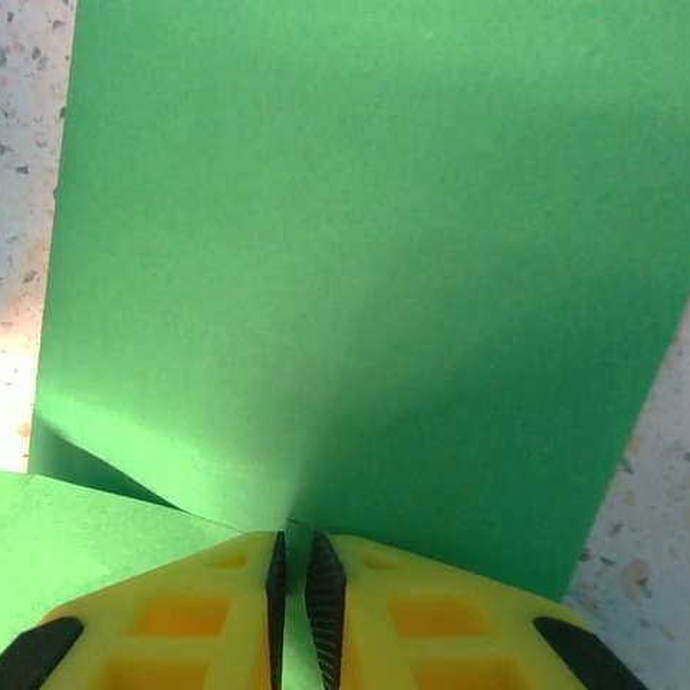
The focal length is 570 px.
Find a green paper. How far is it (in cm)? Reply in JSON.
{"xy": [378, 245], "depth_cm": 8.2}
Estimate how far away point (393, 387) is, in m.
0.084
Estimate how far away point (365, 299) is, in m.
0.084
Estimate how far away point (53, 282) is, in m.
0.107
